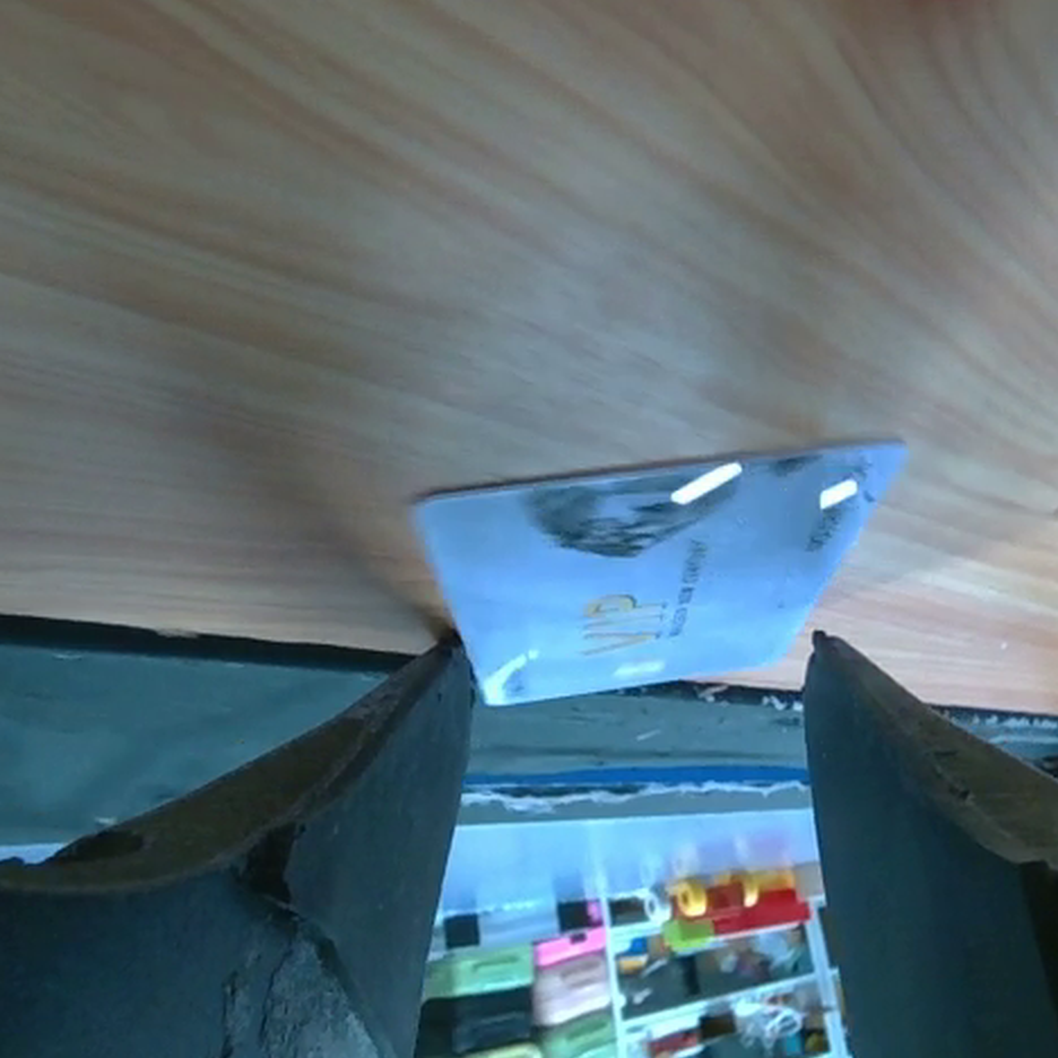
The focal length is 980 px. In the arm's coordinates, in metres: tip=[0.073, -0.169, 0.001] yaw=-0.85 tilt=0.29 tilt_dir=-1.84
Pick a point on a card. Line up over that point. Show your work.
Card: pixel (634, 577)
Going straight down, the gripper lands at: (630, 639)
Error right in the picture ≈ 0.000 m
Error up in the picture ≈ 0.028 m
Picture right, in the arm's axes = (cos(yaw), sin(yaw)) = (cos(-0.85), sin(-0.85)) = (0.660, -0.751)
Picture up, in the arm's axes = (-sin(yaw), cos(yaw)) = (0.751, 0.660)
Move = error right × picture right + error up × picture up = 0.000 × (0.660, -0.751) + 0.028 × (0.751, 0.660) = (0.021, 0.018) m
Target = tip + move = (0.073, -0.169) + (0.021, 0.018) = (0.094, -0.151) m
Distance to move = √(0.021² + 0.018²) = 0.028 m
Lined up before the move (within 0.02 m)? 0.028 ≥ 0.02, so no
